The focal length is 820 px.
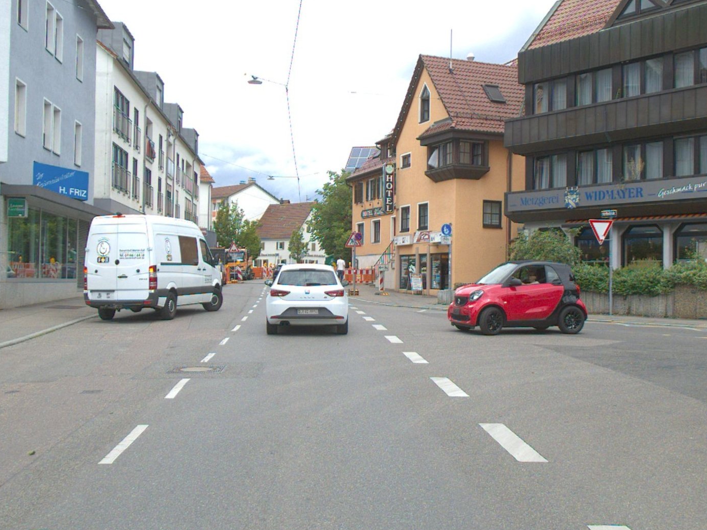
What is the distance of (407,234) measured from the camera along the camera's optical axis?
4384 cm

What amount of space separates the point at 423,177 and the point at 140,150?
17.3 metres

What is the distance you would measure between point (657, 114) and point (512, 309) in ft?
47.2

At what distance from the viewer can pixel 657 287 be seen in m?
25.0

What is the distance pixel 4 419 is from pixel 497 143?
1365 inches

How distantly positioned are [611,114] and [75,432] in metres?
26.3

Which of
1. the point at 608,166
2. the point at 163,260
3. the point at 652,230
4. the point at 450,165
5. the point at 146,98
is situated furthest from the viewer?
the point at 146,98

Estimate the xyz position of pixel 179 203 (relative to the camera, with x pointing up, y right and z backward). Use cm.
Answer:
(464, -1380, -6489)

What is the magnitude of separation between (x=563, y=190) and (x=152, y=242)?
676 inches

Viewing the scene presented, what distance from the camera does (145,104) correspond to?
5009 centimetres

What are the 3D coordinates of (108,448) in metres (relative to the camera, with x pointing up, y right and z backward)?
(-1.44, -2.02, -6.75)

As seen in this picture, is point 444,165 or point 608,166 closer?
point 608,166

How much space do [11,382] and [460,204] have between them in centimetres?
3069

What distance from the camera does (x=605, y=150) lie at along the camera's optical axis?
31.3m

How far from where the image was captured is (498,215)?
40924mm

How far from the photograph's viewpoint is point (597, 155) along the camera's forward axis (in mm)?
31182

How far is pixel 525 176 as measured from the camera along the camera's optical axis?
40969 mm

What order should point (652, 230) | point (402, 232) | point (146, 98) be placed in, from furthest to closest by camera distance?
1. point (146, 98)
2. point (402, 232)
3. point (652, 230)

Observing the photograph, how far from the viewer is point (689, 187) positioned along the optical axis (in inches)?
1089

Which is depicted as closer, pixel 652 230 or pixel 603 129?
pixel 603 129

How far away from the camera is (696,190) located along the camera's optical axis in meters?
27.4

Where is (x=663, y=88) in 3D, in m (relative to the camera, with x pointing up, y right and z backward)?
(5.97, 11.05, -29.45)

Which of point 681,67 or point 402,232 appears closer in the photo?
point 681,67
